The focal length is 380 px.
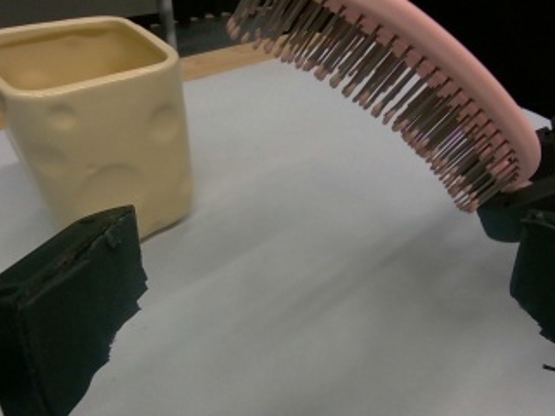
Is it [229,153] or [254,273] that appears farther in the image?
[229,153]

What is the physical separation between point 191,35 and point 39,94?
2135mm

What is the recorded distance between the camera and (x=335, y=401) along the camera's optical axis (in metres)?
0.18

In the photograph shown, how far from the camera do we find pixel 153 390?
18.2cm

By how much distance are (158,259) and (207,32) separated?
85.31 inches

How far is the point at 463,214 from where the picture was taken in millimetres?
288

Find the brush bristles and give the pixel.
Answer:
(408, 104)

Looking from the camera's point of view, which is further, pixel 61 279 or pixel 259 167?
pixel 259 167

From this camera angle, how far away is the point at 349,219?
10.85 inches

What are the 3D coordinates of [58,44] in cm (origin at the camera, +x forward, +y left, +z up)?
(21.9, 12.5, 9.4)

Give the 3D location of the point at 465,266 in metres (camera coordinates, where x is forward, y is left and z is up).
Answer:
(0.251, -0.128, -0.040)

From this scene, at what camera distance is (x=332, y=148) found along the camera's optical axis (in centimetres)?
34.0

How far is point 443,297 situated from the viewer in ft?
0.76

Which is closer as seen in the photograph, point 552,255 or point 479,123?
point 552,255

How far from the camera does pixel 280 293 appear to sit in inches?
8.91

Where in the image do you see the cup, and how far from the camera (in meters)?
[87, 122], 0.174 meters

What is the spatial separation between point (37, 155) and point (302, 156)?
202mm

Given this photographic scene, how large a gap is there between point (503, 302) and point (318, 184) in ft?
0.50

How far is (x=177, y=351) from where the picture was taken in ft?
0.65
